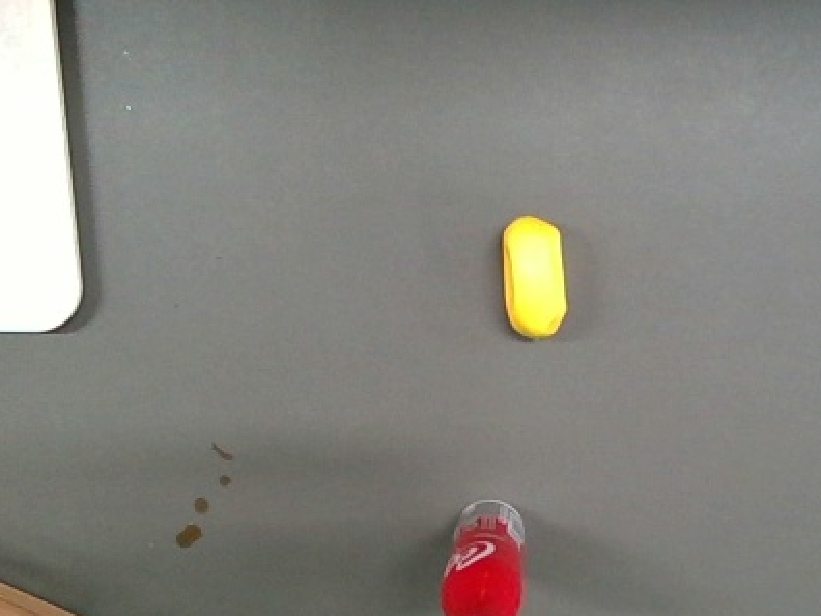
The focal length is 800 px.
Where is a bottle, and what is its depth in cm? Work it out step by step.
Location: (486, 567)
Edges: (442, 589), (520, 593)
Size in the image = √((520 − 442)² + (593 − 589)²) = 78 px
Physical size ≈ 4.9 cm
Distance from the camera = focal length × physical size ÷ size in the image = 800 × 4.9 ÷ 78 = 50.3 cm
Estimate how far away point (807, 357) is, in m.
0.592
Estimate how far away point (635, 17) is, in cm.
54.4
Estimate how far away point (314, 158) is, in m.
0.559
